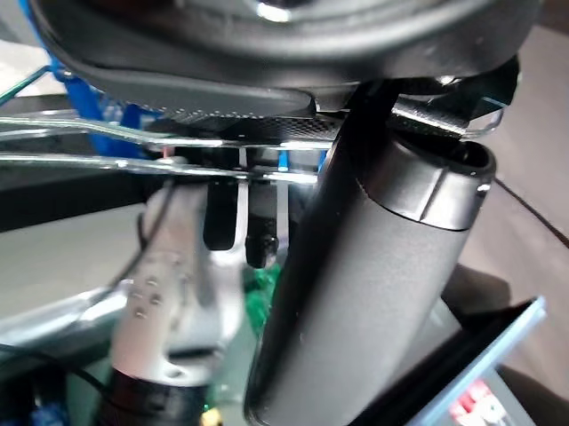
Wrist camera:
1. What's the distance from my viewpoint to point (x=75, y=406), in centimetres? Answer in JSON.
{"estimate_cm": 56}
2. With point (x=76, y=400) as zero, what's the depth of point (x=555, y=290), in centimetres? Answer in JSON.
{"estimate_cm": 38}
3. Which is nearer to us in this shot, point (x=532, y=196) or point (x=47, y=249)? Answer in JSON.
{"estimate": "point (x=47, y=249)"}
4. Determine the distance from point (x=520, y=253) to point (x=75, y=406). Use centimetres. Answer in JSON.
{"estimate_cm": 134}
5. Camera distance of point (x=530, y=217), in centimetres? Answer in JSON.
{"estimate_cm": 96}
